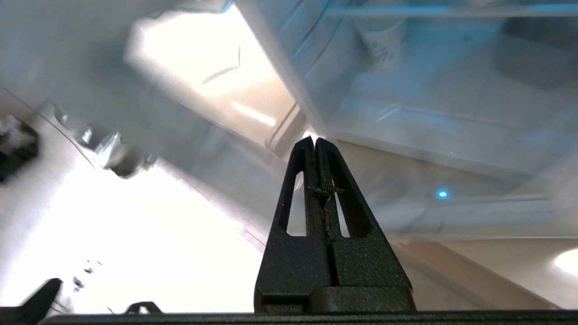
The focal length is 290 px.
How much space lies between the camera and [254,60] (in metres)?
0.775

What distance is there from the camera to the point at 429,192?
0.432 metres

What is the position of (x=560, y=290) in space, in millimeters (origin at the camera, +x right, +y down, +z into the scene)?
(301, 139, 331)

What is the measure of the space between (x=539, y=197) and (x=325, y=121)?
0.300 m

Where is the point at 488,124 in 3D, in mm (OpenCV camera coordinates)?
(263, -54, 392)

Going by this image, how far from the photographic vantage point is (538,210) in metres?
0.362

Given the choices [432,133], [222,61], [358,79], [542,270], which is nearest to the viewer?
[542,270]

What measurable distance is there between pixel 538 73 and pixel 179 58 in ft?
3.047

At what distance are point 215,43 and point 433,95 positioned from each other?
2.246 feet

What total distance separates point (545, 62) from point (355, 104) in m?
0.252

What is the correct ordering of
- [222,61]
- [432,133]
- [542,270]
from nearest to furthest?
[542,270]
[432,133]
[222,61]

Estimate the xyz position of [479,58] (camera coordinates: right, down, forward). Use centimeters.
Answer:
(27.6, -15.6, 43.1)

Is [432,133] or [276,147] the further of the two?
[276,147]

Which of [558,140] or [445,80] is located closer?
[558,140]

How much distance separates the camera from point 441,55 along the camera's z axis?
0.463m

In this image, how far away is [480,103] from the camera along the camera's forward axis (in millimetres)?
407

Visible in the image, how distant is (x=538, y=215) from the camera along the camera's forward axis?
361mm

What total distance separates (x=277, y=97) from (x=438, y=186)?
1.274ft

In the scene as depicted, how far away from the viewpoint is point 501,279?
35.9 centimetres

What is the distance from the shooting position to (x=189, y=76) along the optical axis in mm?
889

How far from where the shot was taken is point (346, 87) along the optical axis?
0.495m

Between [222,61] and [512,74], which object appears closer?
[512,74]
